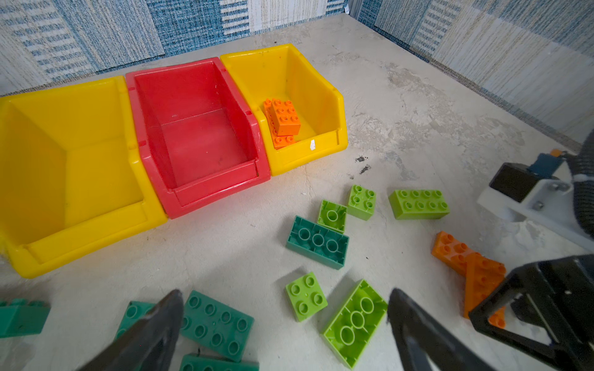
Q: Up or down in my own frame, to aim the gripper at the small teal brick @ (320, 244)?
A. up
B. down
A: B
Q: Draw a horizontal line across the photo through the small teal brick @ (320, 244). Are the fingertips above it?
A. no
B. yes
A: A
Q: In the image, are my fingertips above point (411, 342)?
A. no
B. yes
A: B
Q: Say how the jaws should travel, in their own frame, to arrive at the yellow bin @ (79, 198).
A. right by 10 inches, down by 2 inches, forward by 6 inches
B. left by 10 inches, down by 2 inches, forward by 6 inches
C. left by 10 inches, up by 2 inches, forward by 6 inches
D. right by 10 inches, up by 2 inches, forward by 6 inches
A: B
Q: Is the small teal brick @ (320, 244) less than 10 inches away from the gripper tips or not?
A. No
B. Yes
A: B
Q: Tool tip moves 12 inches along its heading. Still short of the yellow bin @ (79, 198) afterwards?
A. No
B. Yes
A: A
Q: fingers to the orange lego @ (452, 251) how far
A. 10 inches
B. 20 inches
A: A
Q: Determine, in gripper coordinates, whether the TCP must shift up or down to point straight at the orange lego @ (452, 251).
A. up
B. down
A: B
